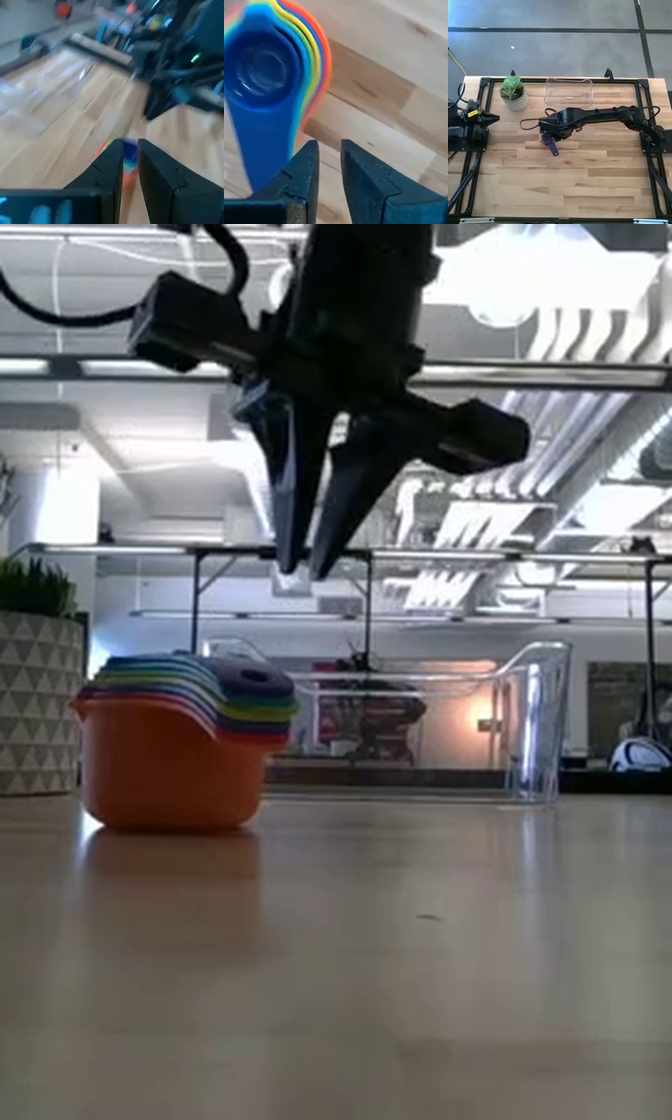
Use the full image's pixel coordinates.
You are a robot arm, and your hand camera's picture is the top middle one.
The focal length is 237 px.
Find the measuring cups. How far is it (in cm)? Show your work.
Location: (265, 64)
Edges: (226, 100), (330, 61)
Span in pixels = sqrt((330 - 226)**2 + (100 - 61)**2) = 111 px
Real span ~ 7.4 cm
Depth = focal length * real span / span in pixels = 237 * 7.4 / 111 = 15.8 cm
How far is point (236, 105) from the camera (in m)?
0.154
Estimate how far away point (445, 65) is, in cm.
19.9
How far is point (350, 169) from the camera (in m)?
0.086
